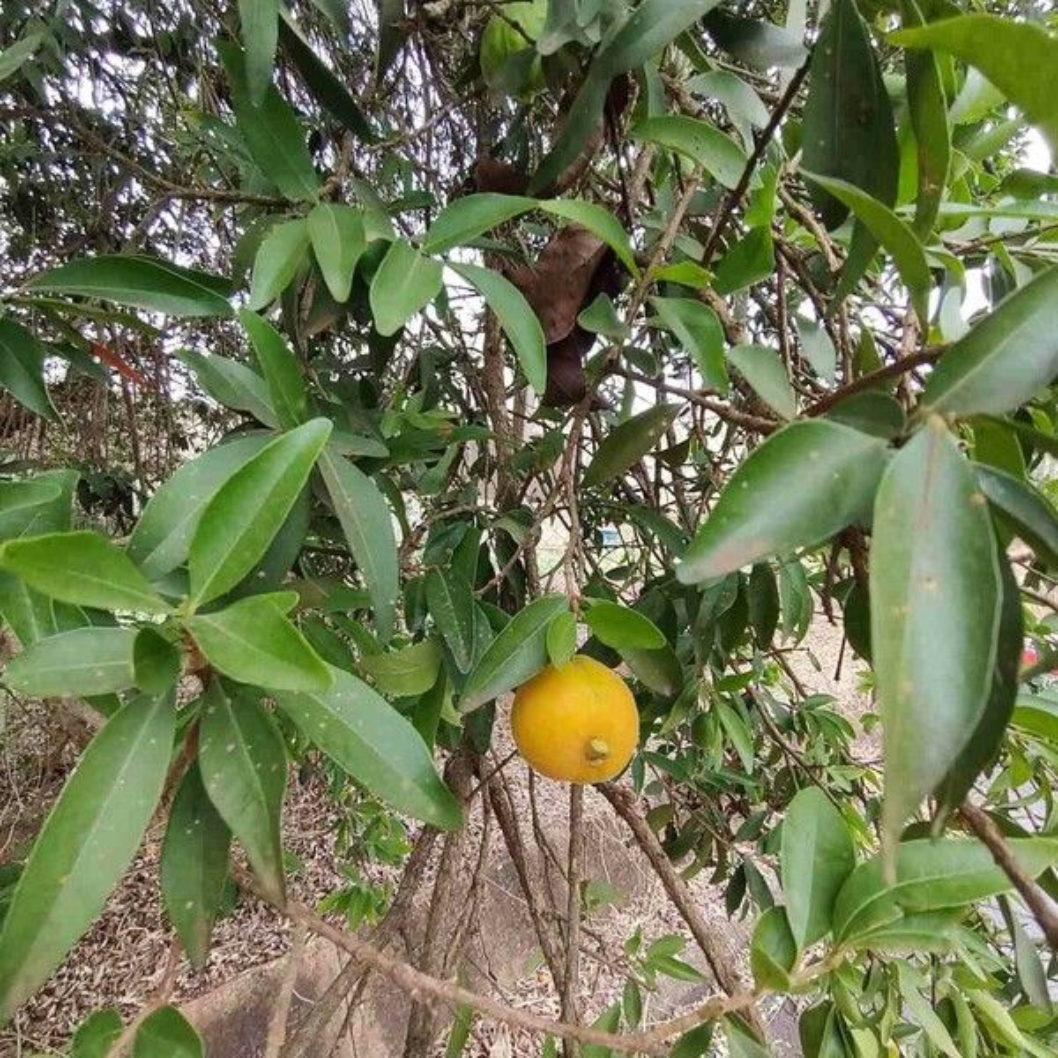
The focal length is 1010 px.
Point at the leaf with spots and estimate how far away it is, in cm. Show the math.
Position in the image: (931, 616)
Edge pixels: (889, 845), (938, 418)
Apparent size = √((938 - 889)² + (845 - 418)²) = 430 px
Physical size ≈ 10.0 cm
Distance = focal length · physical size / apparent size = 1010 · 10.0 / 430 = 23.5 cm
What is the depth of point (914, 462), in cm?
24.9
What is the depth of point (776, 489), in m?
0.263
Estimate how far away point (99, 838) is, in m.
0.298
